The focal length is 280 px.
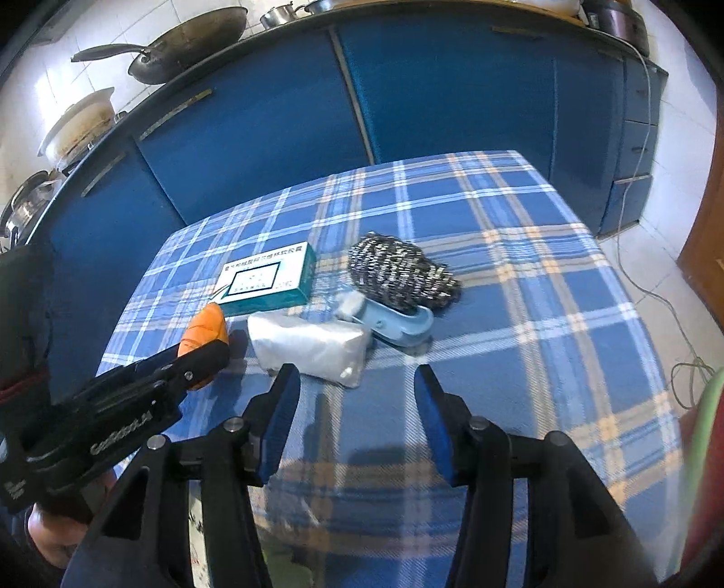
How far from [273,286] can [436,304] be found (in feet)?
0.381

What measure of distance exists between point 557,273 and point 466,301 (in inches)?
2.88

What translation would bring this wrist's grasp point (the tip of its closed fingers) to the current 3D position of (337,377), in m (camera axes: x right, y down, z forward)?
(-0.013, 0.007, 0.019)

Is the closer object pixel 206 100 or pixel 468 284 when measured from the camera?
pixel 468 284

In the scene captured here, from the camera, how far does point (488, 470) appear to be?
0.056 metres

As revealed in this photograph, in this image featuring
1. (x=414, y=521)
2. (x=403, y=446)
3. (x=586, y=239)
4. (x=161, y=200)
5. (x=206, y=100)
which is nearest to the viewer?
(x=414, y=521)

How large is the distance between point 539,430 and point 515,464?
64mm

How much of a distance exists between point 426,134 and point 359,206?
296 millimetres

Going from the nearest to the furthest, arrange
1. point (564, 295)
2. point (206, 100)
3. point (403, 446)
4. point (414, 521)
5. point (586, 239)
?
point (414, 521)
point (403, 446)
point (564, 295)
point (586, 239)
point (206, 100)

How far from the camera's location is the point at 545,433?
0.103 meters

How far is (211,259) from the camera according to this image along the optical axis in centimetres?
29.6

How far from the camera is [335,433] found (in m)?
0.138

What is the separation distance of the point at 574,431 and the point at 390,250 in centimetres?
14.5

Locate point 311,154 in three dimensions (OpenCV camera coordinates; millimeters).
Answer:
(-81, -252, 432)

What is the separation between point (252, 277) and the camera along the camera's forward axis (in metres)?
0.212

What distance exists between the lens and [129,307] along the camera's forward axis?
0.309 metres

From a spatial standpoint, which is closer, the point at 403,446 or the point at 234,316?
the point at 403,446

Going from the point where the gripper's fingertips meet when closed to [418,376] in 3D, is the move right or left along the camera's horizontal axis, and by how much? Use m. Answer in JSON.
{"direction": "right", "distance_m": 0.024}

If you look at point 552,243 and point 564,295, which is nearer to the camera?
point 564,295

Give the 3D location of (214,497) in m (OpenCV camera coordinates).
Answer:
(-0.034, 0.047, 0.046)

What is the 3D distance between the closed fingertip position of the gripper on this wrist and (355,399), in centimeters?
2.7

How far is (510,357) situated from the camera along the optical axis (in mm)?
135

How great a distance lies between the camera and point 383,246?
162 mm

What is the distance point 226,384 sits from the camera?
0.178 metres

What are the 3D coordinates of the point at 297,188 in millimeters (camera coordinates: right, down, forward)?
(-83, -148, 347)

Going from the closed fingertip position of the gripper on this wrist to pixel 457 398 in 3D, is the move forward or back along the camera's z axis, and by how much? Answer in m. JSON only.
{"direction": "back", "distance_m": 0.037}

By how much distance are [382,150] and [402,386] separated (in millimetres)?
441
